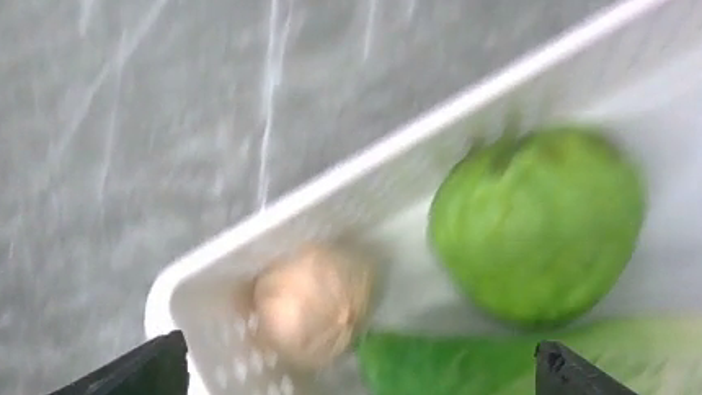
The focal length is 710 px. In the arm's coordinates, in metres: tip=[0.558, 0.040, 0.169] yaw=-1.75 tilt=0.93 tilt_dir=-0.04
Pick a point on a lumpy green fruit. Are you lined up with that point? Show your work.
Lumpy green fruit: at (536, 211)
Going straight down, the gripper lands at: (420, 330)
Error right in the image ≈ 0.040 m
Error up in the image ≈ 0.040 m
Image right, in the arm's axes = (cos(yaw), sin(yaw)) = (cos(-1.75), sin(-1.75)) = (-0.178, -0.984)
Image up, in the arm's axes = (-sin(yaw), cos(yaw)) = (0.984, -0.178)
Move = error right · image right + error up · image up = 0.040 · (-0.178, -0.984) + 0.040 · (0.984, -0.178) = (0.032, -0.046) m
Goal = tip + move = (0.558, 0.040) + (0.032, -0.046) = (0.590, -0.006) m
Distance to move = √(0.032² + (-0.046)²) = 0.056 m
Lined up (within 0.02 m)? 0.056 ≥ 0.02, so no
